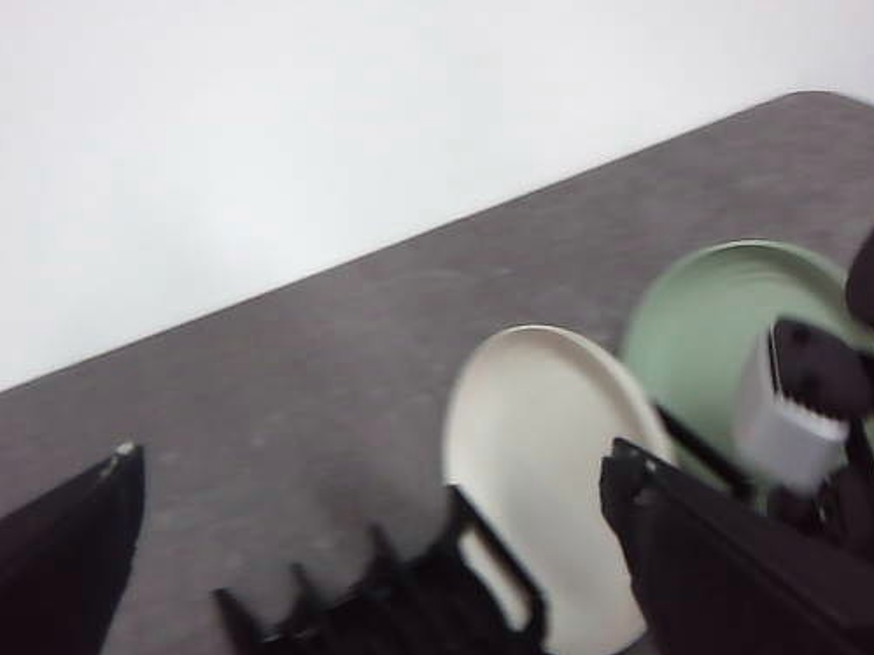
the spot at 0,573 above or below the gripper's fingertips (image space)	Below
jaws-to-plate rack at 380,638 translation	Right by 3 millimeters, down by 324 millimeters and forward by 309 millimeters
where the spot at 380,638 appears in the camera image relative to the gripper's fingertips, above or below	Below
